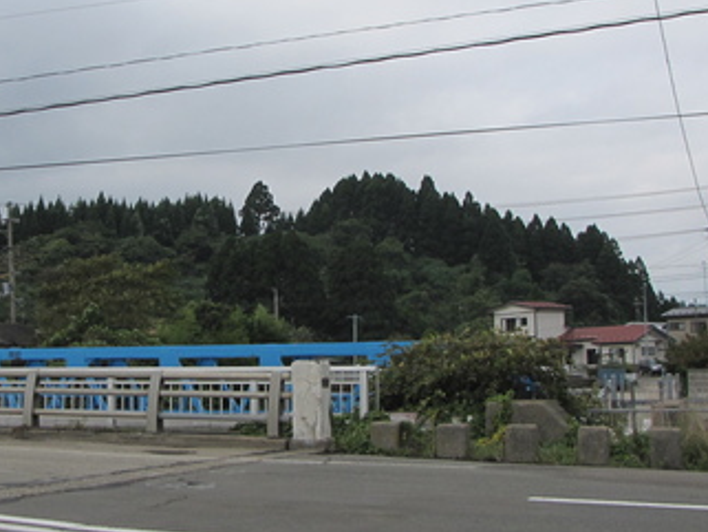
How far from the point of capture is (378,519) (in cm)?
923

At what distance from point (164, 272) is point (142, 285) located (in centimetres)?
203

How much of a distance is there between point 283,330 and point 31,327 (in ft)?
68.9

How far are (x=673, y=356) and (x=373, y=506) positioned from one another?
64.6 metres

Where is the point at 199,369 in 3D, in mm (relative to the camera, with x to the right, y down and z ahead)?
(-2633, 1772, 17838)

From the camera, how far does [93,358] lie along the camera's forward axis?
82.2 feet

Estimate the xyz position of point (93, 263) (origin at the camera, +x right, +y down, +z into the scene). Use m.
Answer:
(-15.93, -0.10, 63.32)

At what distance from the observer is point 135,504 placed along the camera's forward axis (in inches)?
392

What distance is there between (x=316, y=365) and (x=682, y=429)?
17.1ft

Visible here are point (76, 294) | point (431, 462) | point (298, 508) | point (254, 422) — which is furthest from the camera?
point (76, 294)

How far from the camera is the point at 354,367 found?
18358mm

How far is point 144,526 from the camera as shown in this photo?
8752 mm

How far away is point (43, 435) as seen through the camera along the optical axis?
18.2 meters

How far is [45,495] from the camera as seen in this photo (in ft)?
34.3

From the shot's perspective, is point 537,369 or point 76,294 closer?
point 537,369

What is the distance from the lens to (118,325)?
6087 cm

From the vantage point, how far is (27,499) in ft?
33.3

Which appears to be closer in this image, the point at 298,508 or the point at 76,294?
the point at 298,508

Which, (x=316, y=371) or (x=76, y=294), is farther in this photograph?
(x=76, y=294)

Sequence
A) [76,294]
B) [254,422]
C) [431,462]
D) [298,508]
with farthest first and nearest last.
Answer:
[76,294] → [254,422] → [431,462] → [298,508]

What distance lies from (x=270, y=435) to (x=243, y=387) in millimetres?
1117

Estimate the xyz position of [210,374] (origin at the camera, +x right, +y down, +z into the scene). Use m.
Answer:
(-2.43, 1.83, 17.71)

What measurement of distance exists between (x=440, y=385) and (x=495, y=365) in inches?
39.4
